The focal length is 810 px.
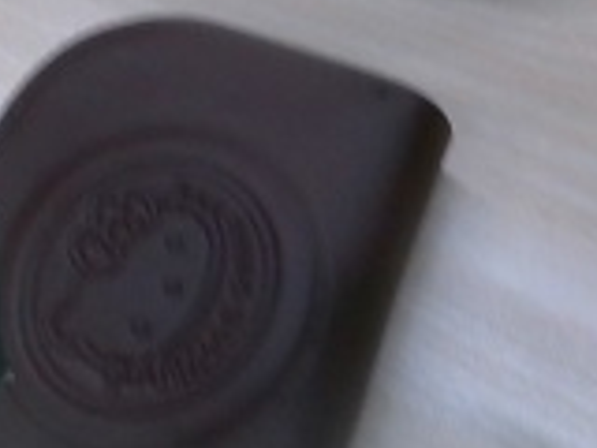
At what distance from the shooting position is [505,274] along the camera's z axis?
0.161 m

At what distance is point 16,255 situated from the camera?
14.8 cm

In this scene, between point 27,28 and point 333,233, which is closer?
point 333,233

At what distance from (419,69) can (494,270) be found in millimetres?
50

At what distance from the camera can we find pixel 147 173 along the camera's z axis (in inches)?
5.91

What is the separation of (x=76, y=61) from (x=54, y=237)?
0.040 metres

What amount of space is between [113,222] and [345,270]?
4.3cm

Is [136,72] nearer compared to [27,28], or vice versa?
[136,72]

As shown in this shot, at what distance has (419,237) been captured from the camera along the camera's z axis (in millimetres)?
167

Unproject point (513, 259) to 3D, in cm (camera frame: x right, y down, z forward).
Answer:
(4.1, 0.7, 16.2)

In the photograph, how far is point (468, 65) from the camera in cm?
18.2

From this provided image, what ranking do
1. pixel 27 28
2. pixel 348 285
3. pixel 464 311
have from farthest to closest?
pixel 27 28 → pixel 464 311 → pixel 348 285

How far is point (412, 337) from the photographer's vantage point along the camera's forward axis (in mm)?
159

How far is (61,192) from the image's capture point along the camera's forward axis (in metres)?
0.152

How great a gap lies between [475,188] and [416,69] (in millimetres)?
32

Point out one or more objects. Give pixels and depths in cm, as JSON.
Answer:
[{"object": "pouch", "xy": [214, 308], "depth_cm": 13.7}]

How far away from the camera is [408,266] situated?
0.164 metres

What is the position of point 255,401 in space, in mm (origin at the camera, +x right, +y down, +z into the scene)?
(-7, 28, 130)
